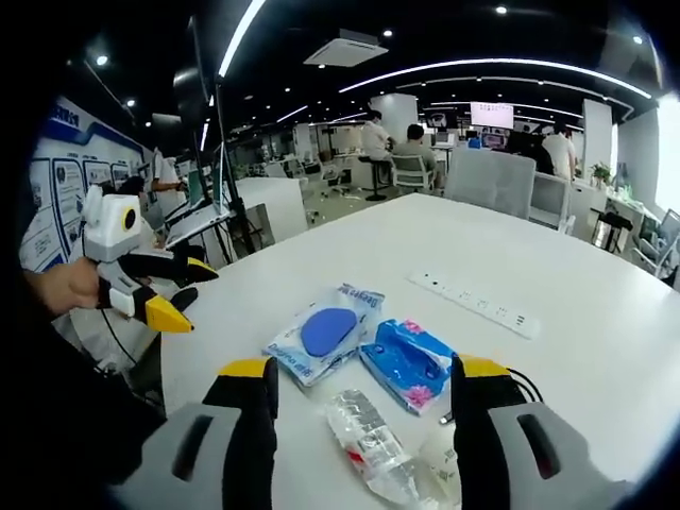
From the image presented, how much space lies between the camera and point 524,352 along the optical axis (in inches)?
11.01

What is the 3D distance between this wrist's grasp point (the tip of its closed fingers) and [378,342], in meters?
0.212

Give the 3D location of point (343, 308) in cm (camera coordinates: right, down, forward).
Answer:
(-3.2, 9.3, 42.6)

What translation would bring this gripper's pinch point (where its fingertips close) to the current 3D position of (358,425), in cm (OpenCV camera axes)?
(-1.3, 12.3, 6.7)

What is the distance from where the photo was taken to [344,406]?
226mm

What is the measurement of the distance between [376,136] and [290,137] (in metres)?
3.255

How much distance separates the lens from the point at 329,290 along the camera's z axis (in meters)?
0.486

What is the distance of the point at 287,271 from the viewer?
1.903 feet

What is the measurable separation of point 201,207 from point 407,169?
2.401m

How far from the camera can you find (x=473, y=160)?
0.967 metres

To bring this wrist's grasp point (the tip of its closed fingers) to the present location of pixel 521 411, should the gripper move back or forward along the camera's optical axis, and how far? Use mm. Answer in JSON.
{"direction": "back", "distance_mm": 73}

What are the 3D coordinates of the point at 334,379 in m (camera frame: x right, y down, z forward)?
(-0.039, 0.178, 0.301)

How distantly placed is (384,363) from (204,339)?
37.4 centimetres

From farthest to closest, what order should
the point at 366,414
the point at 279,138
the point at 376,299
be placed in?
the point at 279,138
the point at 376,299
the point at 366,414

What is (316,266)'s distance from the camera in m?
0.589

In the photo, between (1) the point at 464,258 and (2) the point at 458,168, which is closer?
(1) the point at 464,258

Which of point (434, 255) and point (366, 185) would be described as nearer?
point (434, 255)

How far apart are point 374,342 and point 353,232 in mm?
482

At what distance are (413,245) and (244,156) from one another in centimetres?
588.8

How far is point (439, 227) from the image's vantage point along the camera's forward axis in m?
0.726

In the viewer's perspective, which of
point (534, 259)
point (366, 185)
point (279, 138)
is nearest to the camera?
point (534, 259)

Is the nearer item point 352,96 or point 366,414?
point 366,414

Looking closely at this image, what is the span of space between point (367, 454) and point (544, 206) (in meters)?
1.789

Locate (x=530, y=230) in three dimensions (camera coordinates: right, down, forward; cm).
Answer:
(63.1, -11.1, 65.6)

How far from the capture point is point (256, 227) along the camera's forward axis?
2.239m

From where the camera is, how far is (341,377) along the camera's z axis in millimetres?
304

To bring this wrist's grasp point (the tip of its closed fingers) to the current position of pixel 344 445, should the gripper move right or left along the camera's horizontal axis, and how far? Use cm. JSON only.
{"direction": "left", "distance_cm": 2.8}
